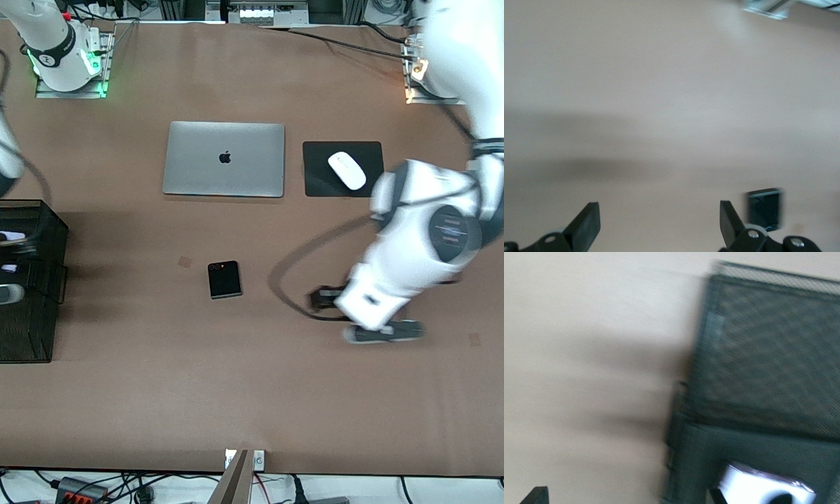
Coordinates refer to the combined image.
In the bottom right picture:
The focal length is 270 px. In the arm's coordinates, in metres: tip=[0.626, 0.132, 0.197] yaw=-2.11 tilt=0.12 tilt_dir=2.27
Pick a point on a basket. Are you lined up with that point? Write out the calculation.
Basket: at (784, 347)
Where the gripper would land: (643, 405)
Gap right in the image ~ 0.179 m
Gap up in the image ~ 0.076 m
Image right, in the arm's axes = (cos(yaw), sin(yaw)) = (cos(-2.11), sin(-2.11)) = (-0.513, -0.858)
Image up, in the arm's axes = (-sin(yaw), cos(yaw)) = (0.858, -0.513)
Move = gap right * image right + gap up * image up = 0.179 * (-0.513, -0.858) + 0.076 * (0.858, -0.513) = (-0.027, -0.193) m
Goal = tip + move = (0.626, 0.132) + (-0.027, -0.193) = (0.599, -0.061) m
Length of the move = sqrt((-0.027)**2 + (-0.193)**2) = 0.195 m
Lined up (within 0.02 m)? 0.195 >= 0.02, so no
